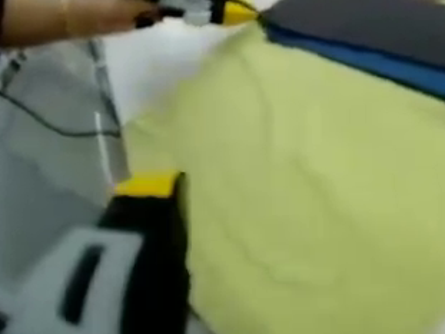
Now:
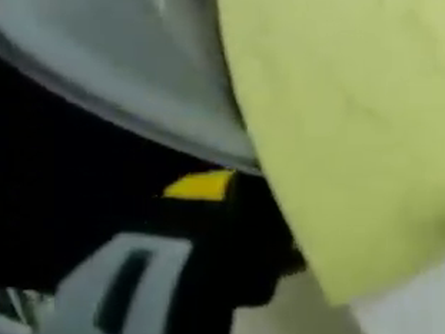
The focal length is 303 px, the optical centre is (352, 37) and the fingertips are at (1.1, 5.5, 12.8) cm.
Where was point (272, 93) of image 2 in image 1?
[207, 281]
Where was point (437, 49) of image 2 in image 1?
[329, 200]
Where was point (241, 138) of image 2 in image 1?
[197, 325]
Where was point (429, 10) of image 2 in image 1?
[313, 158]
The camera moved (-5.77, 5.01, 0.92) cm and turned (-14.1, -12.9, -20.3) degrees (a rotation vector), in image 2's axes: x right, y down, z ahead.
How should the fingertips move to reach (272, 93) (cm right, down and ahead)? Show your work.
Match in image 1: (207, 281)
Lens distortion: too large to triangulate
Estimated depth ≈ 19.3 cm
Right of the camera ≈ -5.3 cm
Down from the camera ≈ 3.7 cm
From the fingertips = (right, down, depth) - fingertips = (-5.3, 3.7, 19.3) - (1.1, 5.5, 12.8) = (-6.4, -1.8, 6.5) cm
Between the fingers? no
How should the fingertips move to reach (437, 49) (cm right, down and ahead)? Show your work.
Match in image 1: (329, 200)
Lens distortion: too large to triangulate
Estimated depth ≈ 19.7 cm
Right of the camera ≈ 5.7 cm
Down from the camera ≈ 0.8 cm
From the fingertips = (right, down, depth) - fingertips = (5.7, 0.8, 19.7) - (1.1, 5.5, 12.8) = (4.6, -4.7, 6.9) cm
Between the fingers? no
